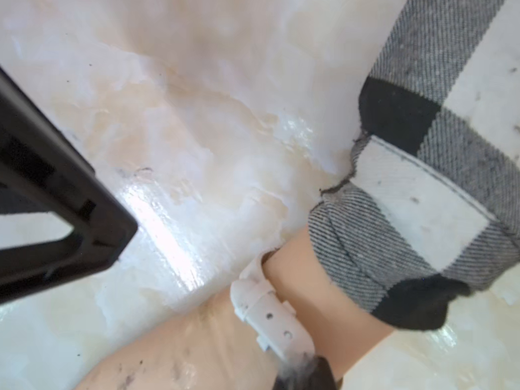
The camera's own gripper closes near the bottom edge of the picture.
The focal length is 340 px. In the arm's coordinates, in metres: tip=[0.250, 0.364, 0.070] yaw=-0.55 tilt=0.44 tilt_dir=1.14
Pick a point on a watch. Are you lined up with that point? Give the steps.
Watch: at (269, 315)
Where the gripper would land: (304, 310)
Offset right in the picture: about -0.008 m
Offset up in the picture: about 0.017 m
Picture right, in the arm's axes = (cos(yaw), sin(yaw)) = (cos(-0.55), sin(-0.55)) = (0.853, -0.523)
Picture up, in the arm's axes = (-sin(yaw), cos(yaw)) = (0.523, 0.853)
Move = offset right * picture right + offset up * picture up = -0.008 * (0.853, -0.523) + 0.017 * (0.523, 0.853) = (0.002, 0.019) m
New position = tip + move = (0.250, 0.364) + (0.002, 0.019) = (0.252, 0.383) m
Distance to move = sqrt(0.002^2 + 0.019^2) = 0.019 m
Lined up (within 0.02 m)? 0.019 < 0.02, so yes
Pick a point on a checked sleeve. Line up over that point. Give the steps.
Checked sleeve: at (492, 132)
Where the gripper would land: (304, 310)
Offset right in the picture: about 0.052 m
Offset up in the picture: about 0.066 m
Picture right, in the arm's axes = (cos(yaw), sin(yaw)) = (cos(-0.55), sin(-0.55)) = (0.853, -0.523)
Picture up, in the arm's axes = (-sin(yaw), cos(yaw)) = (0.523, 0.853)
Move = offset right * picture right + offset up * picture up = 0.052 * (0.853, -0.523) + 0.066 * (0.523, 0.853) = (0.079, 0.029) m
New position = tip + move = (0.250, 0.364) + (0.079, 0.029) = (0.329, 0.393) m
Distance to move = sqrt(0.079^2 + 0.029^2) = 0.084 m
Lined up already (within 0.02 m)? 0.084 >= 0.02, so no
